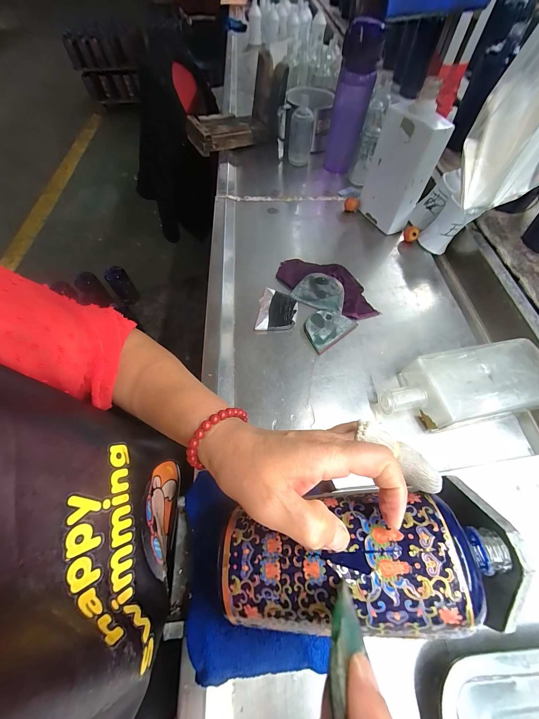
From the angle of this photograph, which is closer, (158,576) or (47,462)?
(47,462)

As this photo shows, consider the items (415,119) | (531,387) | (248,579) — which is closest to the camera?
(248,579)

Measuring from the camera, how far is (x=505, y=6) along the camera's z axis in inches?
19.21

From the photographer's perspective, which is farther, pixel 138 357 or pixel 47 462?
pixel 138 357

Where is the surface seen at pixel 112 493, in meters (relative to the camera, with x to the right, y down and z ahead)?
(-0.120, 0.103, 0.202)

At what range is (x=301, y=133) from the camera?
2.063 feet

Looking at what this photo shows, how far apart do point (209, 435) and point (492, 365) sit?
14.23 inches

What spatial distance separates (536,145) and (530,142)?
23mm

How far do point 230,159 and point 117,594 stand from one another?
819 millimetres

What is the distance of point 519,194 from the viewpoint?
1.196ft

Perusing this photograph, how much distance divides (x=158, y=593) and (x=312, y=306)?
385 millimetres

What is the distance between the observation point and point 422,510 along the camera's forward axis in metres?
0.174

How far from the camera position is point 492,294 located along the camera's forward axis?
435 mm

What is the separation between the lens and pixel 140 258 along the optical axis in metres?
1.519

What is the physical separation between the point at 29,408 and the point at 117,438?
2.59 inches

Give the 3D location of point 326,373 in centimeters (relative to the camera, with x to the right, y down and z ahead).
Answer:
(8.1, 2.0, 37.3)

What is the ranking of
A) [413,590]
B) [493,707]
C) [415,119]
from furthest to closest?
[415,119] → [493,707] → [413,590]

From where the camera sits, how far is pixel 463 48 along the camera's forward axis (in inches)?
15.45

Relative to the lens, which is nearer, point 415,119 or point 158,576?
point 158,576

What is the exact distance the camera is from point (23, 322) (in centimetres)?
18.9

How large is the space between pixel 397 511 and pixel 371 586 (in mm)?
46

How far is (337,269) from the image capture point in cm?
43.8

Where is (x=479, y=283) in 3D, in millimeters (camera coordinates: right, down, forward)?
(365, -131, 459)
